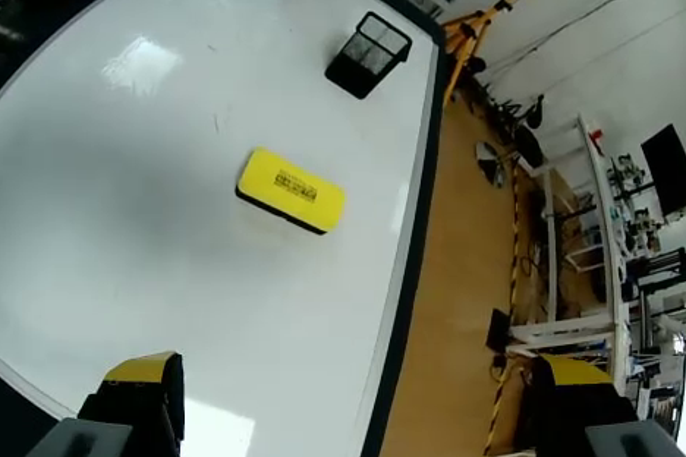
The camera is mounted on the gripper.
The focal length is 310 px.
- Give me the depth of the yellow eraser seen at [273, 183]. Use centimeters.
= 29.3
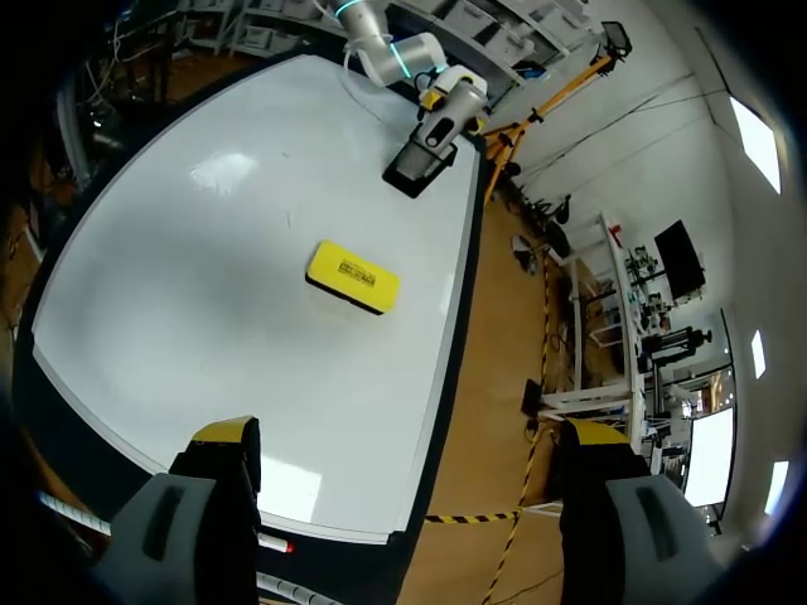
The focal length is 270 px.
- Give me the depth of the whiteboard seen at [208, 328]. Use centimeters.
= 21.9
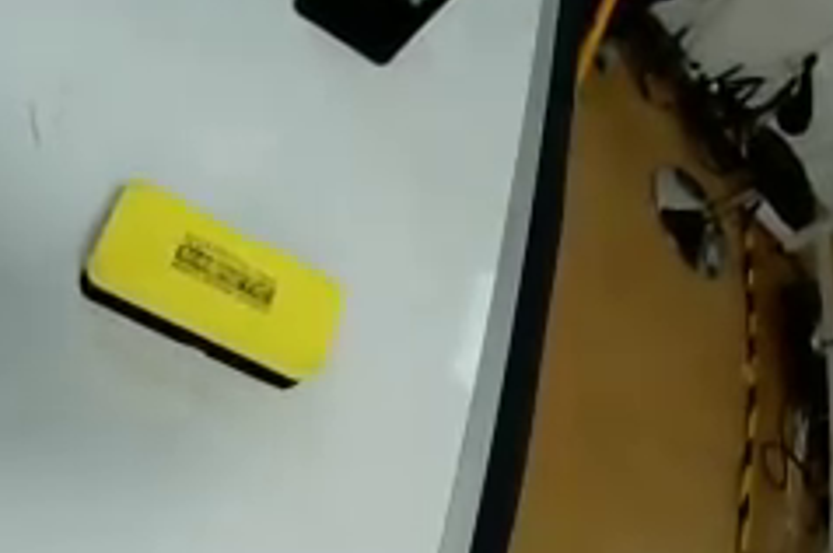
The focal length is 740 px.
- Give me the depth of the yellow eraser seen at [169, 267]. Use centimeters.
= 29.3
